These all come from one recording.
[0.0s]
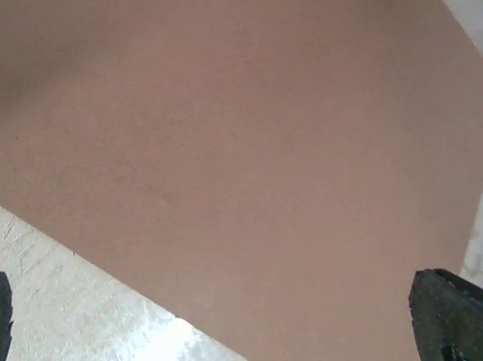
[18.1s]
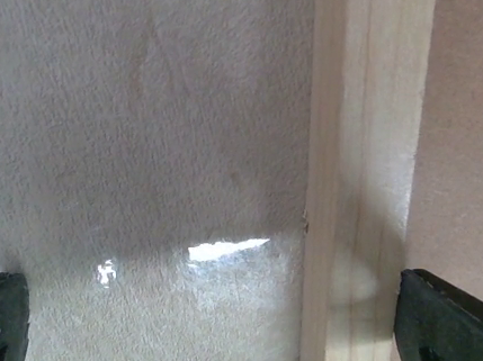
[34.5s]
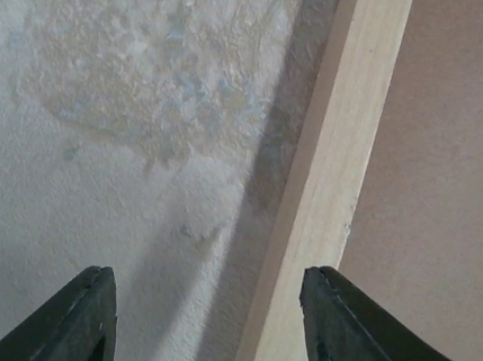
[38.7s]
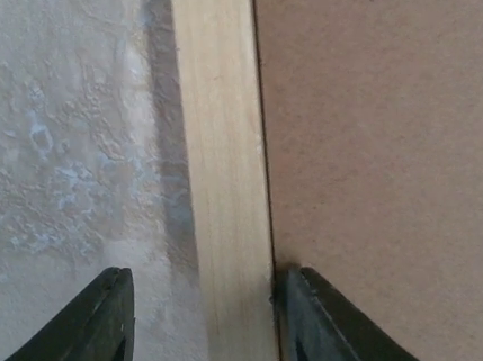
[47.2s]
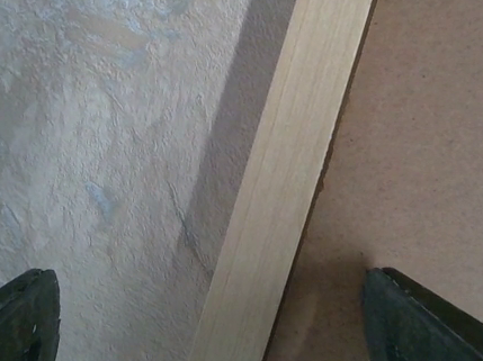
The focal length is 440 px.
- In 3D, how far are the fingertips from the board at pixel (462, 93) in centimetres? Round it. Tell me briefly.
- About 7 cm straight-line.
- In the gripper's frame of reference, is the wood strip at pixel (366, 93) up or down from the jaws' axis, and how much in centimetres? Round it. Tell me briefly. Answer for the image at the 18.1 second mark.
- Shift 5 cm up to line up.
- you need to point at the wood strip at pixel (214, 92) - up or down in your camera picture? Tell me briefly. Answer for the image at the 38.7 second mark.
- Direction: up.
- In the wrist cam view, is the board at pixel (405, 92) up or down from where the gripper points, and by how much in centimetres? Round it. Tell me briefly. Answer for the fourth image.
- Move 4 cm up.
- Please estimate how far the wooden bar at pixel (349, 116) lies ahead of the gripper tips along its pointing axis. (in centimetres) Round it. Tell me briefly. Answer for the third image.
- Roughly 3 cm ahead of the tips.
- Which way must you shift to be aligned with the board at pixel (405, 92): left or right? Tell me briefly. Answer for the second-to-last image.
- Right, I think.
